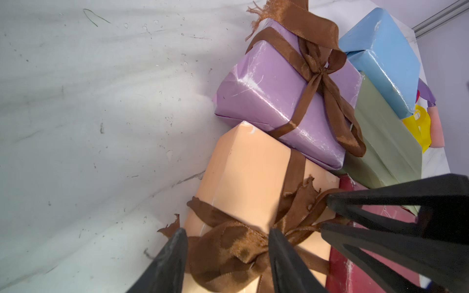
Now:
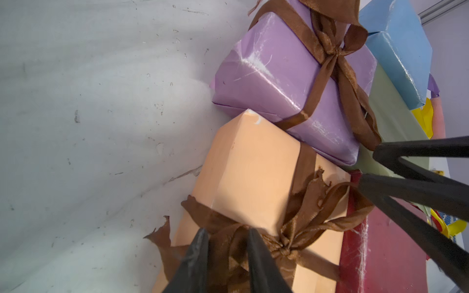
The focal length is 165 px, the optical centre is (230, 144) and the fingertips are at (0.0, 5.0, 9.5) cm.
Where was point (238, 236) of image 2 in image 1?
[229, 232]
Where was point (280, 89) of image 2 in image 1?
[271, 103]
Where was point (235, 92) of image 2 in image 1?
[233, 106]
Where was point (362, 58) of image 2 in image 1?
[347, 75]
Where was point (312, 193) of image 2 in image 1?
[302, 198]
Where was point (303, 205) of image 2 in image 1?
[292, 207]
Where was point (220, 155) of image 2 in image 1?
[220, 160]
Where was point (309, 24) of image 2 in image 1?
[297, 48]
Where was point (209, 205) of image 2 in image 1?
[210, 203]
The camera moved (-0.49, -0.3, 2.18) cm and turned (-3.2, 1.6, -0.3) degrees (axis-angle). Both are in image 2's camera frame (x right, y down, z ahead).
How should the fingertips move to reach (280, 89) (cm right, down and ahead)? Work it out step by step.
Same point in image 1: (271, 103)
Lens distortion: small
Without the rotation = (271, 103) rotated by (3.2, -1.6, 0.3) degrees = (267, 94)
Shift in x = 267 - 280 = -13 px
Pixels from centre = 267 - 230 = 37 px
Depth = (focal length * move right - pixels from centre * move ahead) / shift = (165 * (-0.49) - 37 * 2.18) / (-13) = (-80.85 - 80.66) / (-13) = -161.51 / (-13) = 12.4 cm
Right of the camera ≈ 3.8 cm
Down from the camera ≈ -3.9 cm
From the fingertips = (right, down, depth) - fingertips = (3.8, -3.9, 12.4) - (0.0, 5.0, 9.5) = (3.8, -8.9, 2.9) cm
Between the fingers? no
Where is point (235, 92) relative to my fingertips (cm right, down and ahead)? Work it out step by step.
Same point in image 1: (233, 106)
Lens distortion: small
Without the rotation = (233, 106) rotated by (3.2, -1.6, 0.3) degrees = (229, 96)
Shift in x = 229 - 235 = -6 px, too small to triangulate
Depth by eye ≈ 13.8 cm
Right of the camera ≈ 0.4 cm
Down from the camera ≈ -4.1 cm
From the fingertips = (right, down, depth) - fingertips = (0.4, -4.1, 13.8) - (0.0, 5.0, 9.5) = (0.4, -9.1, 4.3) cm
Between the fingers? no
